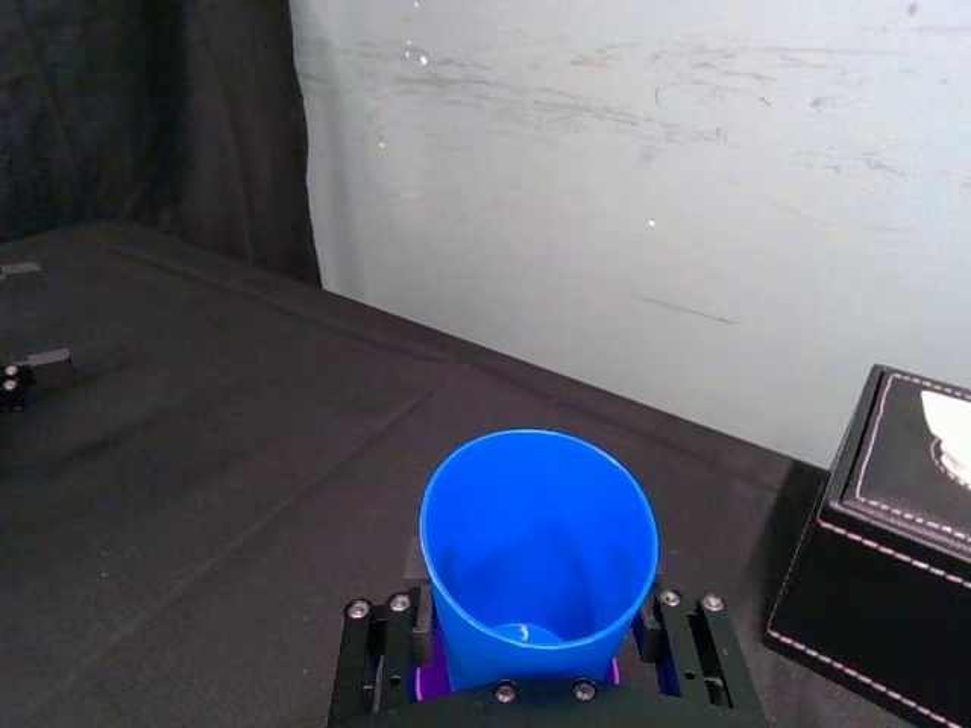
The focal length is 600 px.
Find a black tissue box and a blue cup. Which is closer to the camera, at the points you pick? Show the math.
Black tissue box: at (871, 610), depth ≈ 23.8 cm
Blue cup: at (537, 530), depth ≈ 18.2 cm
Depths: 18.2 < 23.8
Answer: blue cup
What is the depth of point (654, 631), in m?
0.15
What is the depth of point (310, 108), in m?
0.86
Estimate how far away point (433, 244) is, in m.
0.85
